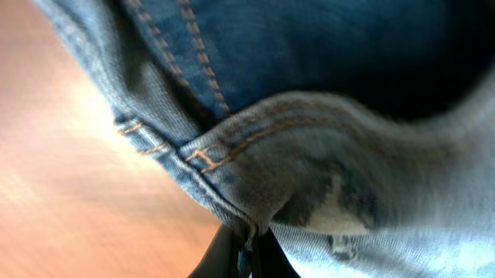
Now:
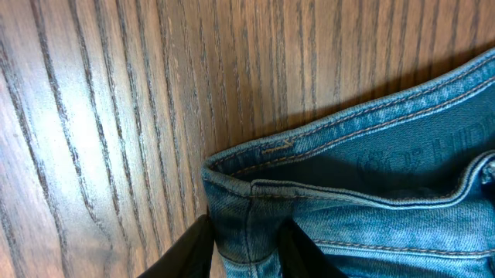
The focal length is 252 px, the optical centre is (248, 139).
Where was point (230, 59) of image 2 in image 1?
out of view
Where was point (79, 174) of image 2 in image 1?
out of view
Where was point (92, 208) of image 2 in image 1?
out of view
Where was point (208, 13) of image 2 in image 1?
out of view
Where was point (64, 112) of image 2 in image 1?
out of view
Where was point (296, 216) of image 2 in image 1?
moved
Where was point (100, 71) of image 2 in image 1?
out of view
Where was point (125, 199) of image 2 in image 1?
out of view
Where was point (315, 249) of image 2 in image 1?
on the gripper
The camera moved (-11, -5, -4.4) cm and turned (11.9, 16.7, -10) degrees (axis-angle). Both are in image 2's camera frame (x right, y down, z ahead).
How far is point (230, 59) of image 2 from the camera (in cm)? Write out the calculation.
Same point in image 1: out of view, so can't triangulate
Depth by eye ≈ 8.1 cm
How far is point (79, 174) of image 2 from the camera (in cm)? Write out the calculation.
Same point in image 1: out of view, so can't triangulate
Depth by eye ≈ 8.8 cm
